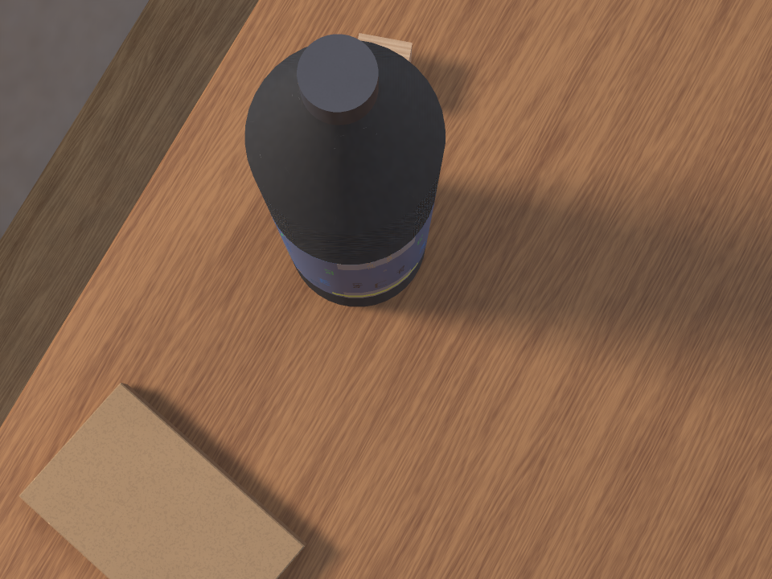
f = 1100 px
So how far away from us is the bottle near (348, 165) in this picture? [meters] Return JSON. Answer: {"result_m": 0.44}
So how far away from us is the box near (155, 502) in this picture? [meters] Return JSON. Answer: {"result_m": 0.67}
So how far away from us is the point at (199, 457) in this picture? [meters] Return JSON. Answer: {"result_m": 0.67}
